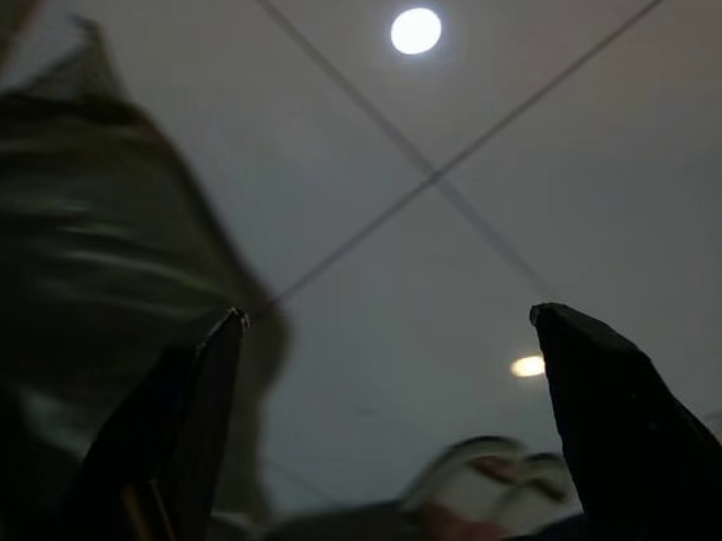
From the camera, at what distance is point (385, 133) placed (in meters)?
0.593

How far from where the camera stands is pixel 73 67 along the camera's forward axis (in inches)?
21.07

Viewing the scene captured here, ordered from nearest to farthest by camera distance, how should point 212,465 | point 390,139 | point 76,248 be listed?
point 212,465, point 76,248, point 390,139

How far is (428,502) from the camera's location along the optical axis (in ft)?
3.083

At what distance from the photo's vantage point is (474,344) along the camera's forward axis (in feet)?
2.640

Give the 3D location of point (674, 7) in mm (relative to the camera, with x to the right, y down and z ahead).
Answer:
(310, -261, 516)

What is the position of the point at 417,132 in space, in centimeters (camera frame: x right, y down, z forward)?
(6.4, -15.6, 59.3)

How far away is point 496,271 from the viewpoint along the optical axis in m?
0.719

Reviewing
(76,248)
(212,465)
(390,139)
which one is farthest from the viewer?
(390,139)

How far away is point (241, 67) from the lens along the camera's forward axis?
1.790ft

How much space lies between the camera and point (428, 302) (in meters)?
0.759

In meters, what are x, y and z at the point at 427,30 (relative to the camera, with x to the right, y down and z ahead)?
(0.066, -0.242, 0.524)

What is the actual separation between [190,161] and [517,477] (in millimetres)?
717

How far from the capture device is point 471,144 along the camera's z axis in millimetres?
603

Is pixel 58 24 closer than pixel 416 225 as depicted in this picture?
Yes

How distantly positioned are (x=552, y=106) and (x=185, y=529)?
595 millimetres

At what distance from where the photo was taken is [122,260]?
1.676 ft

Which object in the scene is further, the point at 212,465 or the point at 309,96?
the point at 309,96

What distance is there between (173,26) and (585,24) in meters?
0.416

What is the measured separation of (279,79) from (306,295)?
314 millimetres

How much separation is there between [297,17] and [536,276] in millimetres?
451

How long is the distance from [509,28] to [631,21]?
0.402 ft

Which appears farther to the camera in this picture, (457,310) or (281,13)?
(457,310)
